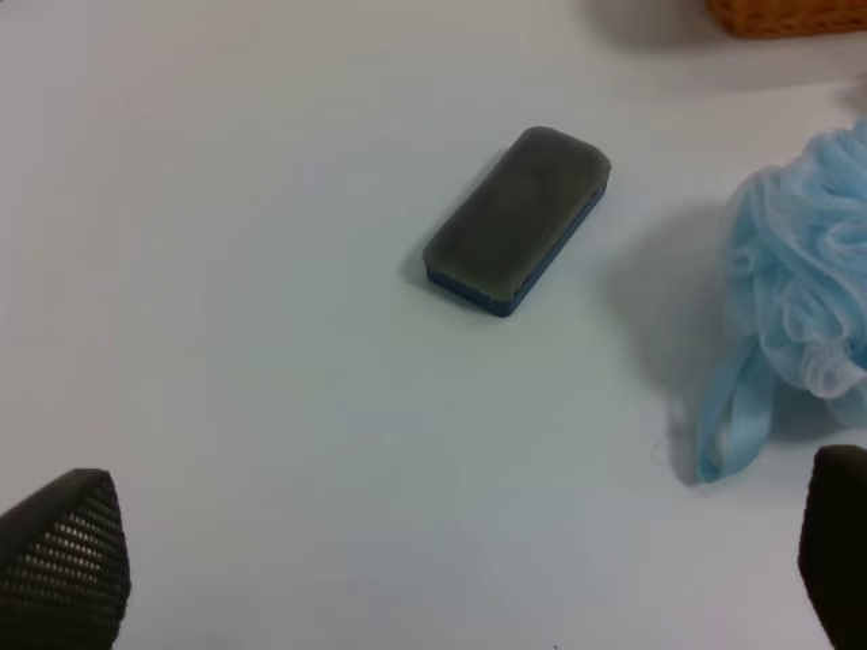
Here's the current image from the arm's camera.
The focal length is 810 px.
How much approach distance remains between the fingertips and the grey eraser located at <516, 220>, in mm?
About 243 millimeters.
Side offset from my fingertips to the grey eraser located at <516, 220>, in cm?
Right: 3.3 centimeters.
